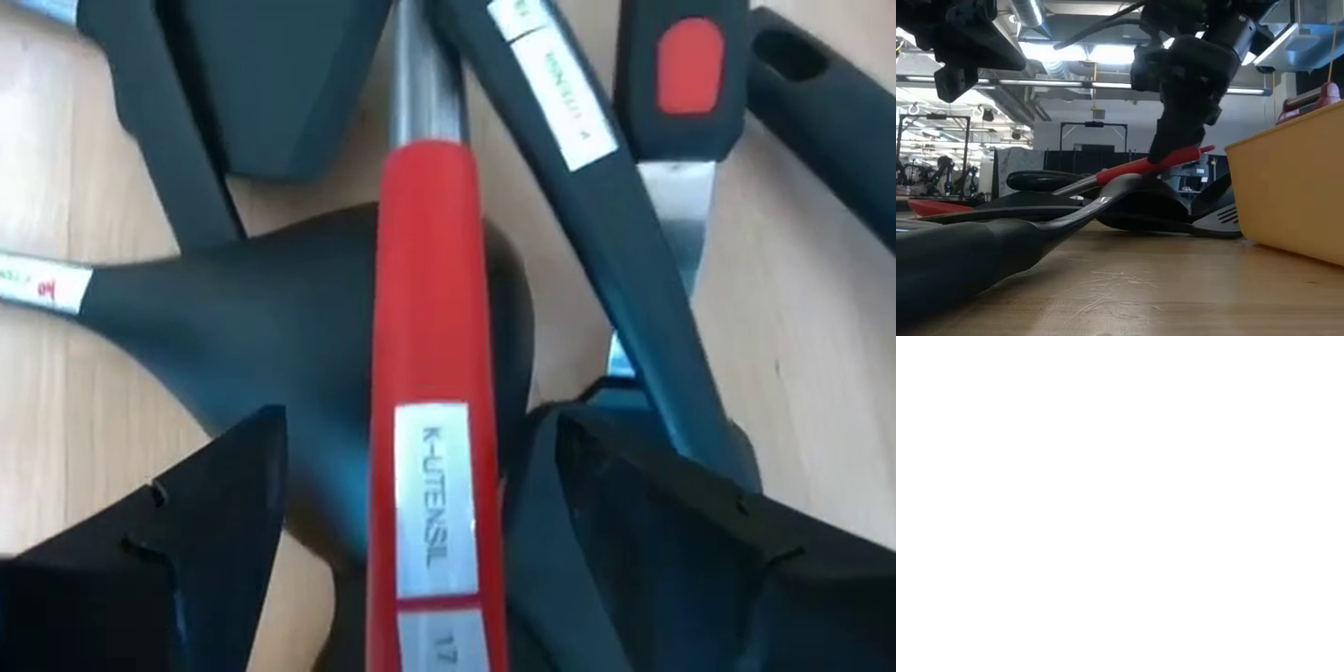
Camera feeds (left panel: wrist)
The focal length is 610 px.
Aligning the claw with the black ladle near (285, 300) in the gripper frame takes 0.031 meters left and 0.014 meters up.
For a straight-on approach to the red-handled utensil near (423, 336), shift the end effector 0.002 meters left and 0.018 meters up.
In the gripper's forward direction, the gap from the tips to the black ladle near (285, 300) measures 0.036 meters.
